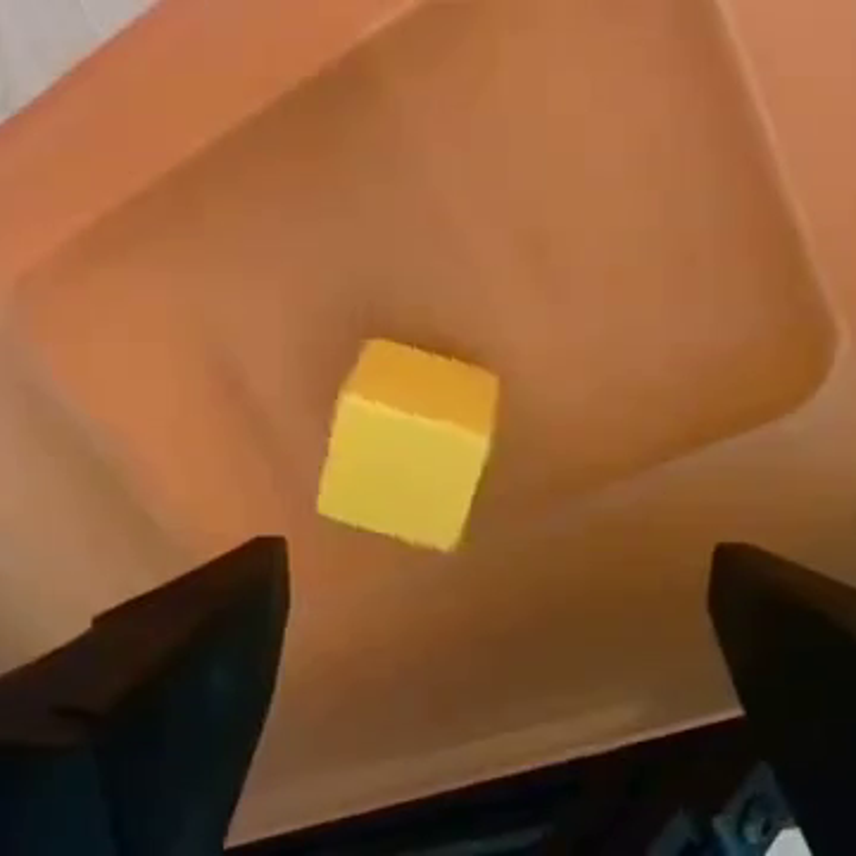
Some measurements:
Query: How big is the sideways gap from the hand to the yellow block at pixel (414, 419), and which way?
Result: 1.5 centimeters to the left
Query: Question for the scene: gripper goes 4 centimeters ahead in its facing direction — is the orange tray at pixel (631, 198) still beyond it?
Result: yes
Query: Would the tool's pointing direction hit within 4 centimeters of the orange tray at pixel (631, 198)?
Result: no
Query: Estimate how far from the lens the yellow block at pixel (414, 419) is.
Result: 14.5 centimeters
